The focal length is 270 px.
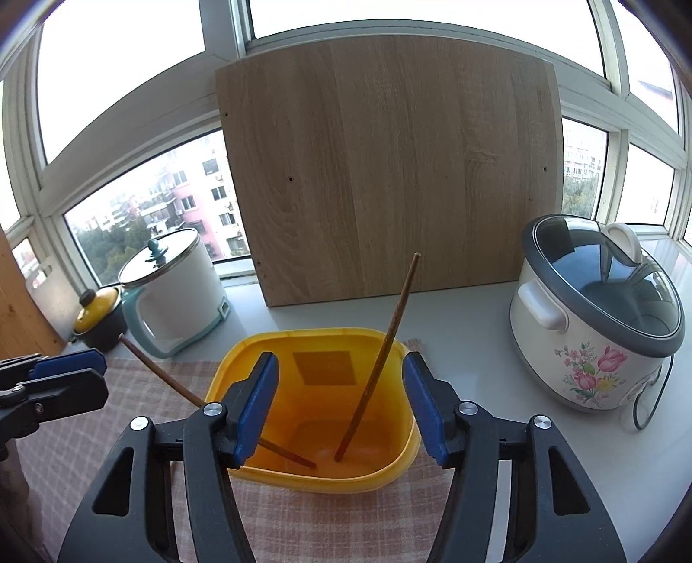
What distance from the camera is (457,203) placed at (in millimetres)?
357

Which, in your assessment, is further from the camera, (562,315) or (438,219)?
(438,219)

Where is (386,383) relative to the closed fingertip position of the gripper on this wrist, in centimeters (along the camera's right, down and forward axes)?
(3.7, 4.4, 8.3)

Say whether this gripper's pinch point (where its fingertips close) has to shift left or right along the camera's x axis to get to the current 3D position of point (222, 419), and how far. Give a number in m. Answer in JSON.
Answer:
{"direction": "left", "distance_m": 0.039}

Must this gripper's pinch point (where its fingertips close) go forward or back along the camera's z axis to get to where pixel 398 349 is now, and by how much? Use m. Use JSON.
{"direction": "forward", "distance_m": 0.051}

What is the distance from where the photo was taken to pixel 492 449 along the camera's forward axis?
5.5 cm

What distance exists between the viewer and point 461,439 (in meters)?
0.066

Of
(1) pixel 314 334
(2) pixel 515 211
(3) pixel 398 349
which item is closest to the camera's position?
(3) pixel 398 349

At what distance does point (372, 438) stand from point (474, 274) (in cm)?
31.4

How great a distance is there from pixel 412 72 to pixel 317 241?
0.291 m

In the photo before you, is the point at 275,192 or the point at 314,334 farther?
the point at 275,192

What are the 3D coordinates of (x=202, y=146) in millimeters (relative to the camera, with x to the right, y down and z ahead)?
(-269, -273, 411)

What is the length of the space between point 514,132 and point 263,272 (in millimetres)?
467

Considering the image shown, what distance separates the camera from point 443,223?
14.75 inches

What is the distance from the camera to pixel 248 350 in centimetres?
20.5

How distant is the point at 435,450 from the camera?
0.223 ft

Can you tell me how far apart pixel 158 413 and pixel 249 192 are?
0.362 m

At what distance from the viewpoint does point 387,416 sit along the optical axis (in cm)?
24.9

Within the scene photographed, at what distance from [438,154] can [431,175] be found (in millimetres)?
33

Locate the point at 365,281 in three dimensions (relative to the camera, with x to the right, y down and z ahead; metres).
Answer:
(0.039, -0.011, 0.428)

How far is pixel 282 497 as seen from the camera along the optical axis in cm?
20.8

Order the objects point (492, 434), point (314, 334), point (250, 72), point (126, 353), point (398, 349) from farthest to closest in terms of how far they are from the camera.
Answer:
point (126, 353), point (250, 72), point (314, 334), point (398, 349), point (492, 434)

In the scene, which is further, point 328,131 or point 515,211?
point 515,211

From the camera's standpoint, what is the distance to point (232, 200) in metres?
0.490

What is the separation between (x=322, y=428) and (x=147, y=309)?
30.2 cm

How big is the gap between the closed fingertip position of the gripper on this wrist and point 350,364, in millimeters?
96

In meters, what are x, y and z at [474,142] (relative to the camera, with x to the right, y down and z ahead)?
(0.194, -0.211, 0.309)
